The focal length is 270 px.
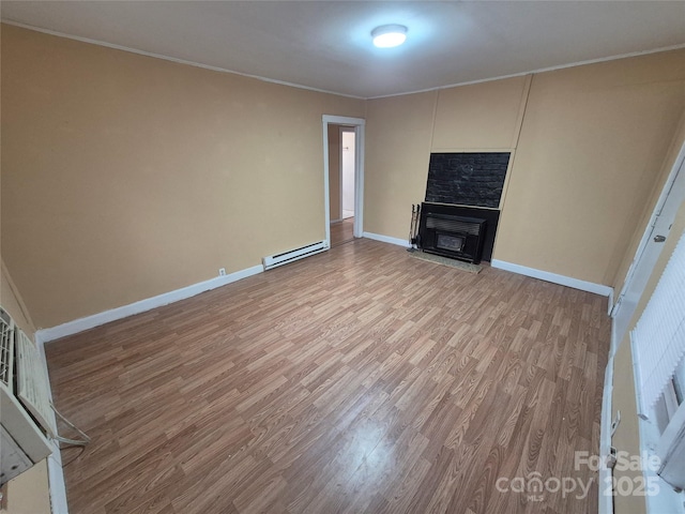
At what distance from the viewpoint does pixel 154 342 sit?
228cm

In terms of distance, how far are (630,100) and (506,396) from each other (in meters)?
2.98

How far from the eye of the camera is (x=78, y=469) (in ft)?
4.48

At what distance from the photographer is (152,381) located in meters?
1.89

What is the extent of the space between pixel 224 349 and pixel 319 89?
3.46m

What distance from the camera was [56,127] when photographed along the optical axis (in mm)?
2014

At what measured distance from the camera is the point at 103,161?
2.24 meters

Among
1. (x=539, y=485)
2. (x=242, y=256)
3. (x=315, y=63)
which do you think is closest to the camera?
(x=539, y=485)

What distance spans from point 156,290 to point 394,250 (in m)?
3.34

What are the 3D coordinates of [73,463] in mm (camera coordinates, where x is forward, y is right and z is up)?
(1395, -1411, -1080)

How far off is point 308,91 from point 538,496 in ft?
14.1

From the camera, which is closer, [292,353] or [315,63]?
[292,353]

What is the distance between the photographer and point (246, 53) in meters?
2.30

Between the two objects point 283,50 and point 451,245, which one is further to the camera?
point 451,245

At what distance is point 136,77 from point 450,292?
12.1ft

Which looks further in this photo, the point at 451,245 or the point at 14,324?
the point at 451,245

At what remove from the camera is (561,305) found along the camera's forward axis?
9.20 ft

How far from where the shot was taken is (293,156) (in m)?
3.62

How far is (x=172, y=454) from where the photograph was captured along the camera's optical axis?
144 centimetres

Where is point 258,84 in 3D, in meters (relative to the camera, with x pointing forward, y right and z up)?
(3.04, -0.96, 1.97)

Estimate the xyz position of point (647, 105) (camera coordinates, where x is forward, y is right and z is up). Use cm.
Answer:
(244, 279, 139)

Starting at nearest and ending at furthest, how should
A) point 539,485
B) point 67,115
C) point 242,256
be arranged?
point 539,485 → point 67,115 → point 242,256

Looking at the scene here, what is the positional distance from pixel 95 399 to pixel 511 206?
14.6 feet
